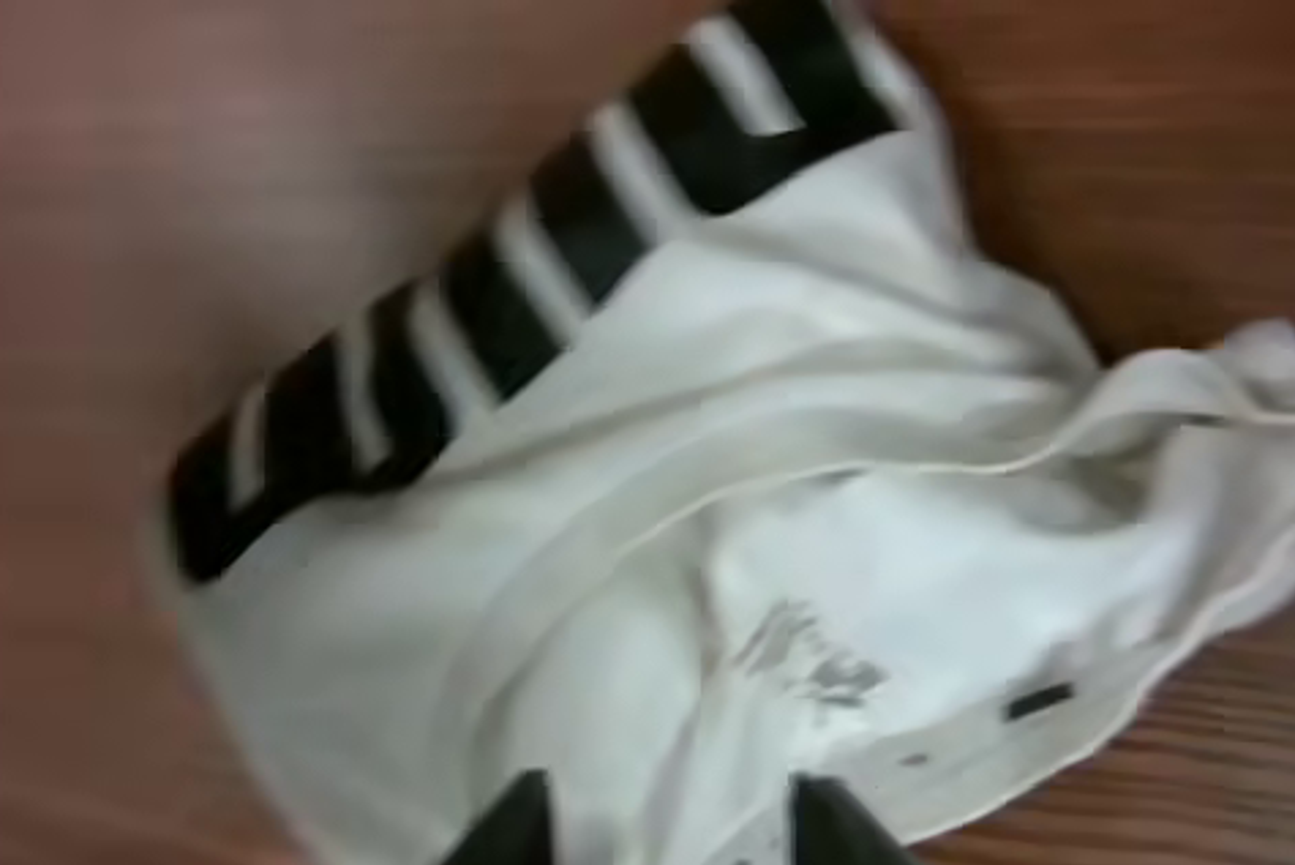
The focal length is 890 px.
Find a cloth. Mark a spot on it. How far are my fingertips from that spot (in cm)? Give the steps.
Where the fingertips would meet: at (690, 813), depth ≈ 9.5 cm
Cloth: at (710, 508), depth ≈ 18.4 cm
Ahead = object depth - fingertip depth = 18.4 - 9.5 = 8.9 cm
Right of the fingertips ≈ 0.4 cm
Down from the fingertips ≈ -3.1 cm
Total distance = √(ahead² + right² + down²) = √(8.9² + 0.4² + (-3.1)²) = 9.4 cm
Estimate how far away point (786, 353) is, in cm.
17.2
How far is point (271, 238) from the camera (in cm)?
26.6
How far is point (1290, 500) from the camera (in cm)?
17.1
